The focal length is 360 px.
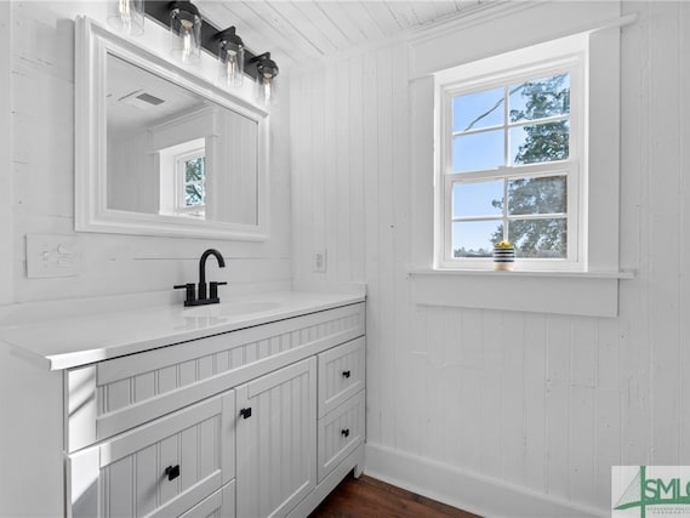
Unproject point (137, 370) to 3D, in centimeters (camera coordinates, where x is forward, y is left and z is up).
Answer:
(89, 51, -27)

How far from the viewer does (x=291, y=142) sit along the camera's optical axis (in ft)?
7.17

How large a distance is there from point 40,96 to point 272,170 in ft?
3.50

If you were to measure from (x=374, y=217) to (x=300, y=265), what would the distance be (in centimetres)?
54

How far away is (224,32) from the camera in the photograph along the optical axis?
1.63 m

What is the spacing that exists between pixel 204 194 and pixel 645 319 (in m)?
1.88

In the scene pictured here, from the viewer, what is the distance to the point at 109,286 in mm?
1320

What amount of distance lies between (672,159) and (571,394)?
0.98 m

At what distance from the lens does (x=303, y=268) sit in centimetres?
213

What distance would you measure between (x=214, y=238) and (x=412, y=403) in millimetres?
1268

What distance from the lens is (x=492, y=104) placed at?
175 cm

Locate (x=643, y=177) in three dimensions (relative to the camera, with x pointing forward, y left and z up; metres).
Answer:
(1.36, -1.13, 0.31)

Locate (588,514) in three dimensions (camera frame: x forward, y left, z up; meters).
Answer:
(1.43, -0.97, -1.02)

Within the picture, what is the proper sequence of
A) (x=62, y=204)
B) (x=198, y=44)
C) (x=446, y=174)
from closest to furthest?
(x=62, y=204) < (x=198, y=44) < (x=446, y=174)

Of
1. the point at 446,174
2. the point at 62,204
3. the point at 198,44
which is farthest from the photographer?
the point at 446,174

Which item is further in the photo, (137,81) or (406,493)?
(406,493)

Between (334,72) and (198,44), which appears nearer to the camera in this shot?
(198,44)

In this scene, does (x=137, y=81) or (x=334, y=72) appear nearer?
(x=137, y=81)

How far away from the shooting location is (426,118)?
1.78 meters

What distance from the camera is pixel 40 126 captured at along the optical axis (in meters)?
1.15

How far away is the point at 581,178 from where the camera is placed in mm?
1527

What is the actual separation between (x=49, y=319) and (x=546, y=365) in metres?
1.85

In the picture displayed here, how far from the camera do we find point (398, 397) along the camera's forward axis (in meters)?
1.85
